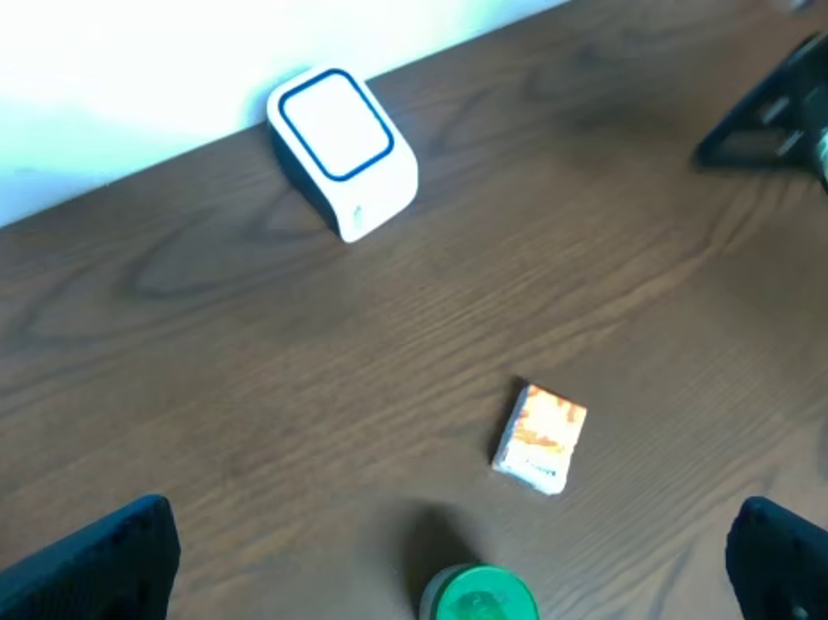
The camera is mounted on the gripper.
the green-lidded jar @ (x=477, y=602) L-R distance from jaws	Right by 0.7 in.
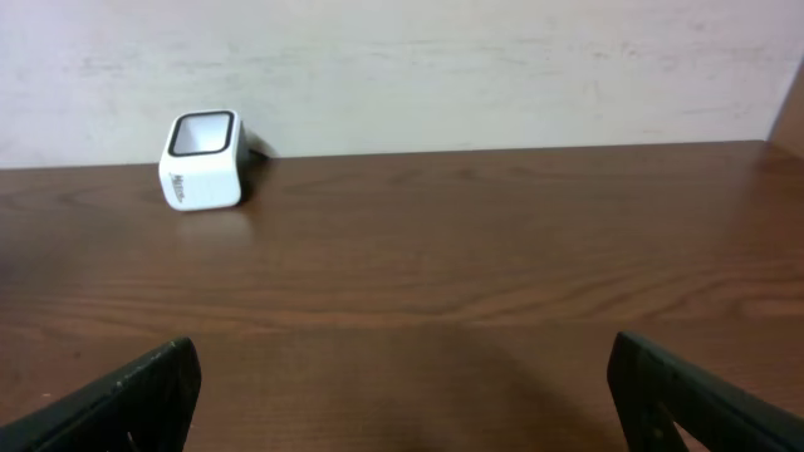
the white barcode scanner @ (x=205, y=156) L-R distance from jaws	Left by 8.9 in.
